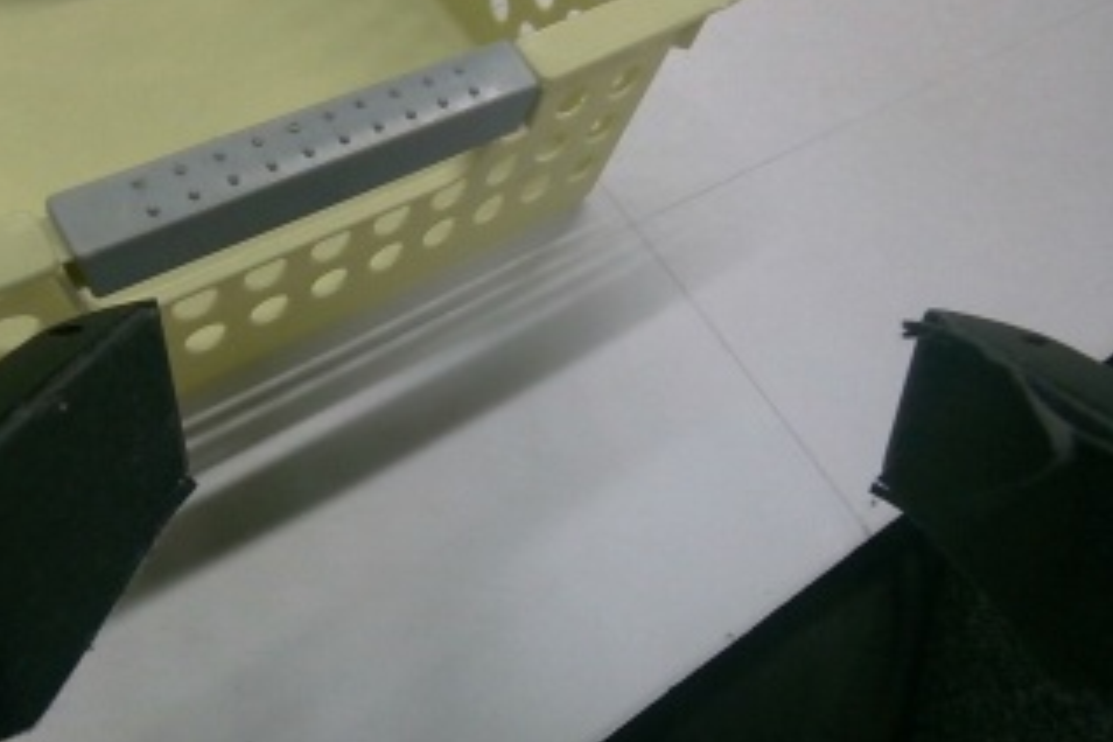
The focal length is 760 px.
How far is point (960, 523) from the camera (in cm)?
8.2
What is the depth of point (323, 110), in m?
0.114
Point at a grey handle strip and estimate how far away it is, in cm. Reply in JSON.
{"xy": [197, 201], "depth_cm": 10.5}
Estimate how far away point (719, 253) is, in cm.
22.1
